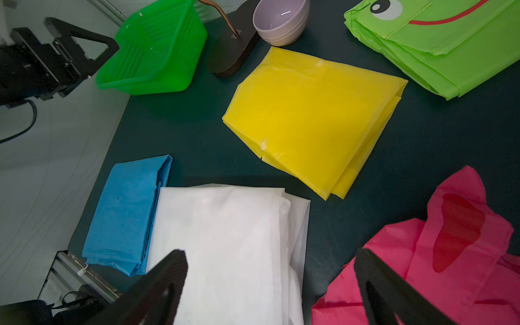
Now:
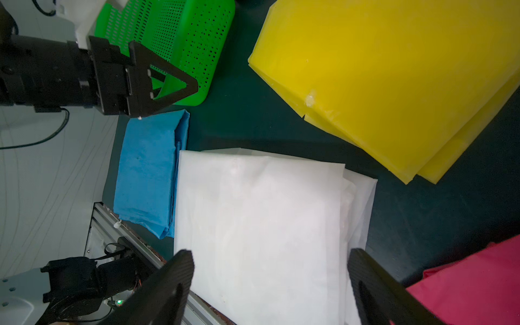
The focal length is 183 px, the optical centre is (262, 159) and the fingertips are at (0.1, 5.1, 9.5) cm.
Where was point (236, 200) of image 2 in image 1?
[205, 224]
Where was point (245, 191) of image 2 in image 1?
[213, 215]
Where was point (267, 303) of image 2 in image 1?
[226, 311]
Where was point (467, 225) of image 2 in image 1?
[366, 227]
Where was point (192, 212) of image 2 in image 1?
[166, 240]
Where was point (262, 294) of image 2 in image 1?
[221, 303]
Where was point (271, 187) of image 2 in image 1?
[233, 209]
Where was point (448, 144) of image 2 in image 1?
[346, 171]
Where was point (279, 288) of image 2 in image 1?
[236, 294]
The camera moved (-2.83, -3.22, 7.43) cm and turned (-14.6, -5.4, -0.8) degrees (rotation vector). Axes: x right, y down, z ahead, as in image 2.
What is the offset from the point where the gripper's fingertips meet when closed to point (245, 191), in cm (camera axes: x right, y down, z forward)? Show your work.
Match in image 1: (213, 215)
Lens distortion: small, but non-square pixels can throw off triangulation
Depth ≈ 22.6 cm
Right of the camera ≈ -2.1 cm
Down from the camera ≈ 3.7 cm
Offset = (right, down, depth) − fingertips = (-2.1, 3.7, 22.6) − (0.1, 5.1, 9.5) = (-2.2, -1.4, 13.1) cm
Between the fingers? no
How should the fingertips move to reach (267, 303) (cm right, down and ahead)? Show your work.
Match in image 1: (226, 311)
Lens distortion: small
Without the rotation = (226, 311) rotated by (14.6, 5.4, 0.8) degrees = (246, 243)
Shift in y = 243 − 303 = -60 px
Pixels from centre = 243 − 159 = 84 px
Depth = (focal length × move down − pixels from centre × move ahead) / shift = (183 × (-3.22) − 84 × 7.43) / (-60) = (-589.26 − 624.12) / (-60) = -1213.38 / (-60) = 20.2 cm
Right of the camera ≈ 0.5 cm
Down from the camera ≈ 14.9 cm
Offset = (right, down, depth) − fingertips = (0.5, 14.9, 20.2) − (0.1, 5.1, 9.5) = (0.4, 9.8, 10.7) cm
Between the fingers? no
